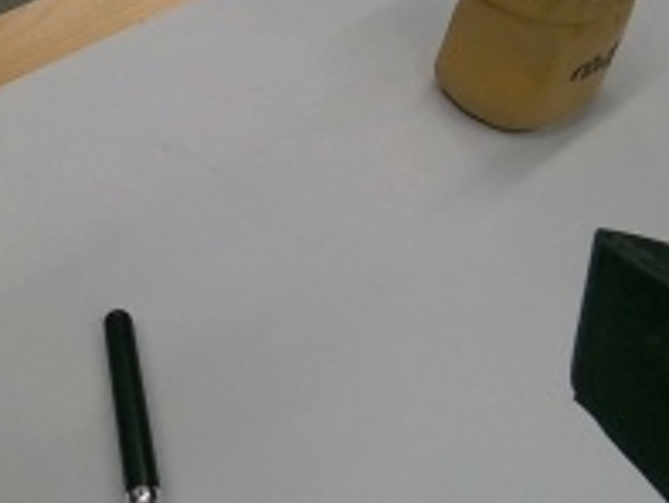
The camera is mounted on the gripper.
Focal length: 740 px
- Which has the larger distance to the camera, the spot at pixel (62, 42) or the brush seen at (134, 446)?
- The spot at pixel (62, 42).
- What's the distance to the spot at pixel (443, 15) from the camera position?
- 0.433 m.
- I need the depth offset of the spot at pixel (89, 141) relative to the spot at pixel (11, 321), please.
- 0.068 m.
- Give the 3D distance separating the brush seen at (134, 446) and the spot at pixel (11, 321).
- 0.082 m.
- What is the distance between the spot at pixel (89, 141) and the spot at pixel (436, 317), measured point to point?
- 0.184 m.
